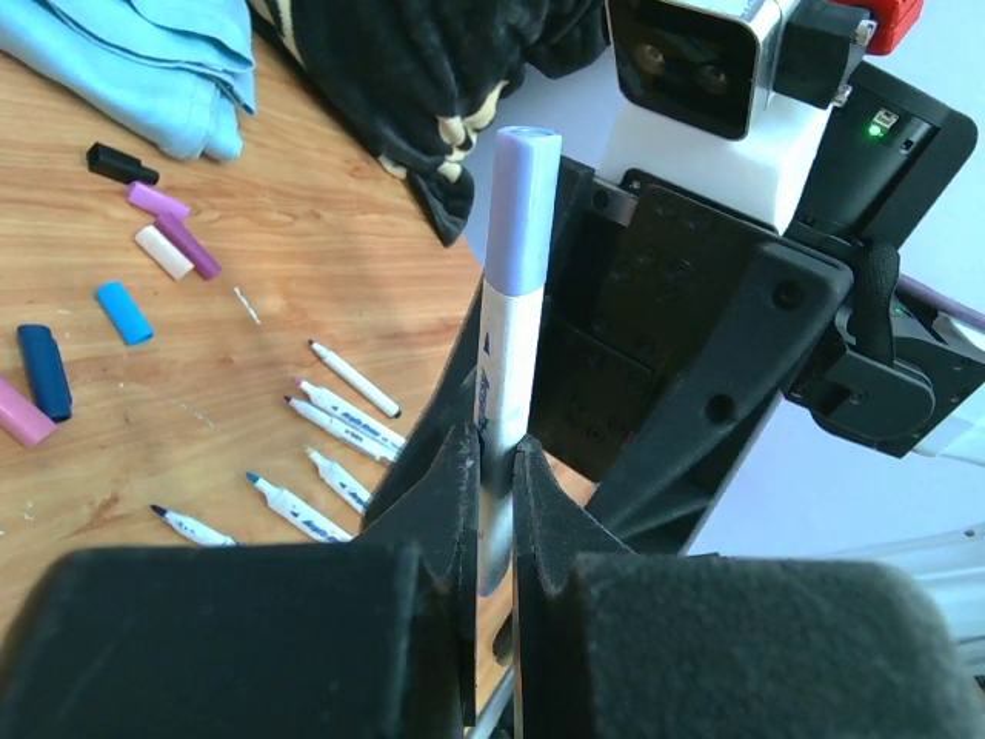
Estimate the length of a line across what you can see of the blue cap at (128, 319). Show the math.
True size ≈ 3.2 cm
Endpoints: (106, 285), (143, 342)
Size in pixels = √((143 − 106)² + (342 − 285)²) = 68 px
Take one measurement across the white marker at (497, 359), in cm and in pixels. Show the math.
True size ≈ 1.2 cm
Endpoints: (478, 358), (534, 363)
Size in pixels = √((534 − 478)² + (363 − 358)²) = 56 px
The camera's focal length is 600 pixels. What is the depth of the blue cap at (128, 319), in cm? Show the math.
Distance from the camera = focal length × true size / size in pixels = 600 × 3.2 / 68 = 28.2 cm
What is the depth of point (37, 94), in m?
0.31
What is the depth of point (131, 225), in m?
0.32
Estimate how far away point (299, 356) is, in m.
0.39
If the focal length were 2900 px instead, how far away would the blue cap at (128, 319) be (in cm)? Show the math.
Distance from the camera = focal length × true size / size in pixels = 2900 × 3.2 / 68 = 136.5 cm
